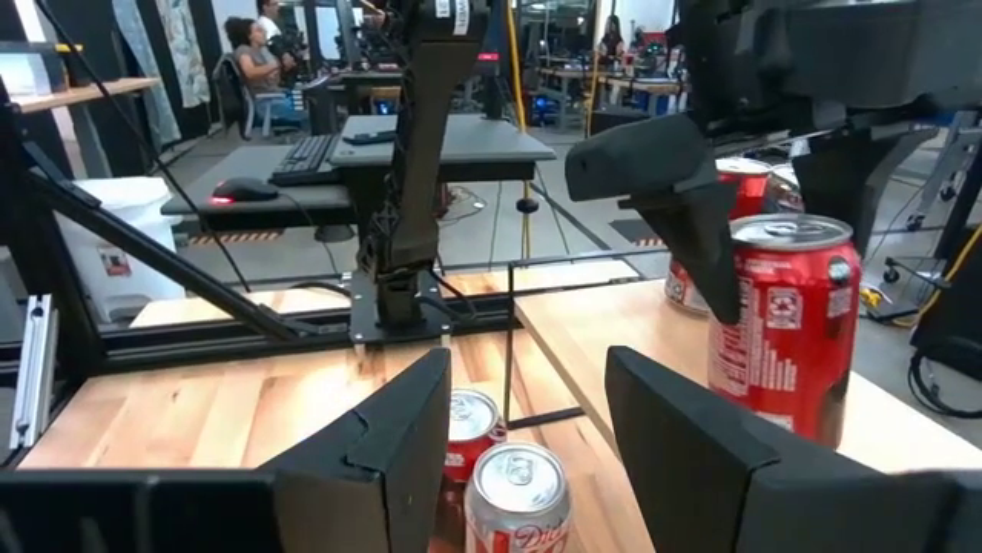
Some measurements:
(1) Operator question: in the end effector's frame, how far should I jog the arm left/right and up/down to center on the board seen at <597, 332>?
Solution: right: 3.0 inches / down: 4.8 inches
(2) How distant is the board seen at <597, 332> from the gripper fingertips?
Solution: 11.6 inches
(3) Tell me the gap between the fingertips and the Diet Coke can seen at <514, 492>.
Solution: 8.0 inches
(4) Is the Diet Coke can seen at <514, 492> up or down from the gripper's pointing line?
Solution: down
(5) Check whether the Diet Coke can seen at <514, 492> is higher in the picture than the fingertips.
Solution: no
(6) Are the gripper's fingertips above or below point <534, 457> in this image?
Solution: above
